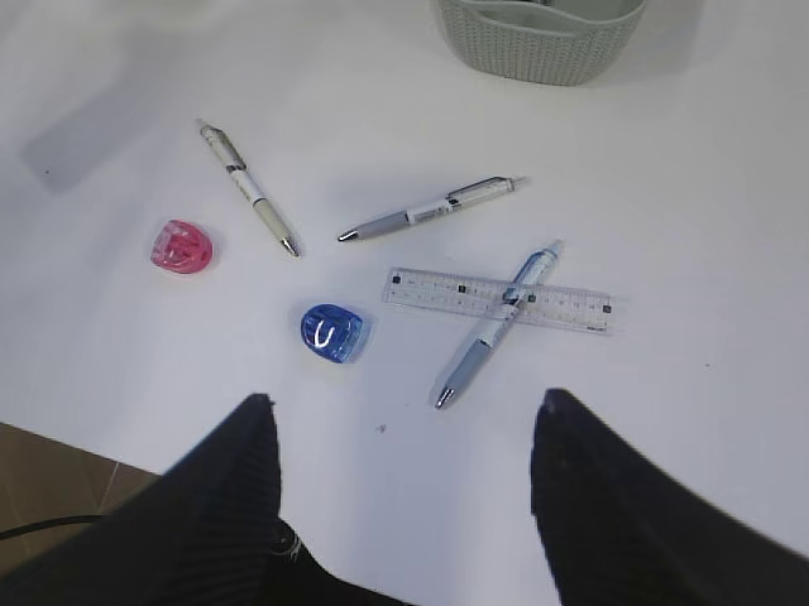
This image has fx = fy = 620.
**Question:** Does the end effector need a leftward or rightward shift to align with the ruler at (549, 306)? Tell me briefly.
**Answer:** Aligning the TCP with the ruler at (549, 306) requires a shift to the right.

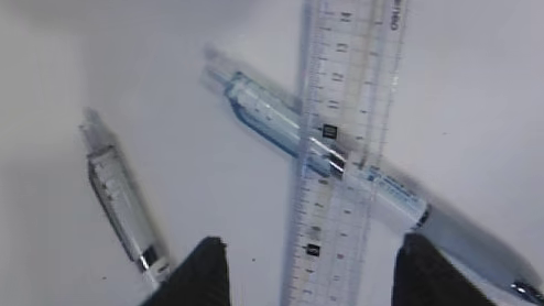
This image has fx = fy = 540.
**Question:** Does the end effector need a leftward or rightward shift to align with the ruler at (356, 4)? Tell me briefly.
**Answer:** Aligning the TCP with the ruler at (356, 4) requires a shift to the right.

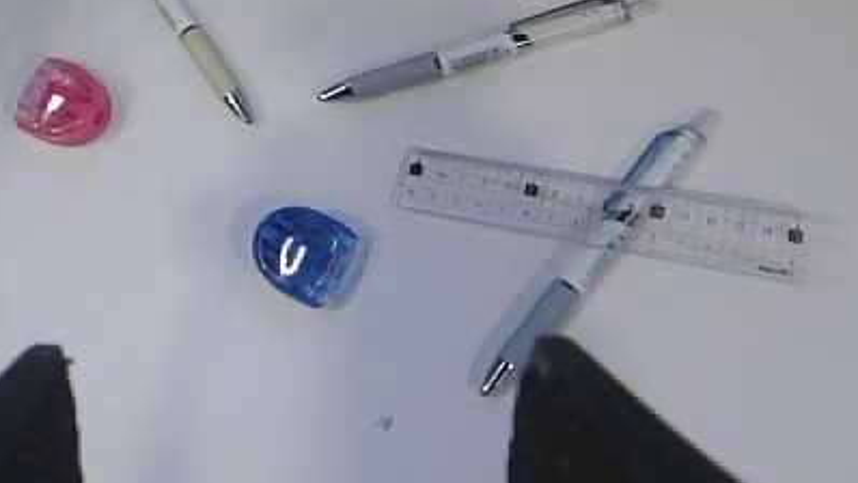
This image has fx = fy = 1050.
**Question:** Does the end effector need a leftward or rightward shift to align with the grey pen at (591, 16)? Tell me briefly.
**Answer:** Aligning the TCP with the grey pen at (591, 16) requires a shift to the right.

